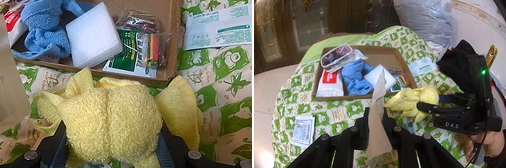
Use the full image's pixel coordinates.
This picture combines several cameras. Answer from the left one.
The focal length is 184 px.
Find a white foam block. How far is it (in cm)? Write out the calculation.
Position in the image: (94, 38)
Edges: (71, 47), (115, 25)
Size in the image = √((115 − 71)² + (47 − 25)²) = 49 px
Physical size ≈ 6.9 cm
Depth = focal length × physical size ÷ size in the image = 184 × 6.9 ÷ 49 = 25.9 cm
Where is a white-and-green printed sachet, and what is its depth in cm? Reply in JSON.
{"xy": [224, 27], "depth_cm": 21.7}
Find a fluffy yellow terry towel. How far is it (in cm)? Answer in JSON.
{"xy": [113, 120], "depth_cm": 9.8}
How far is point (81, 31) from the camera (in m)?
0.250
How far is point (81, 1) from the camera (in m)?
0.303
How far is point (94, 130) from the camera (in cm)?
9.6
